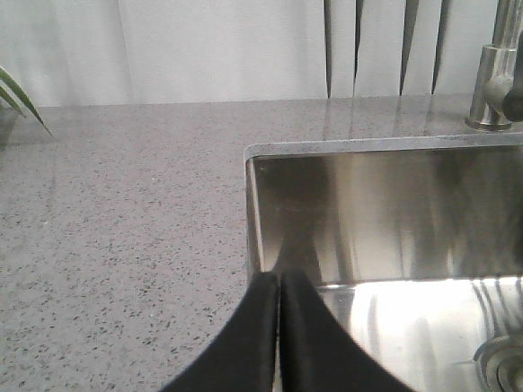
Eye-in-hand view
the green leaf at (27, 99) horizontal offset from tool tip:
left by 24.5 centimeters
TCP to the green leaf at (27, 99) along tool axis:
36.2 centimeters
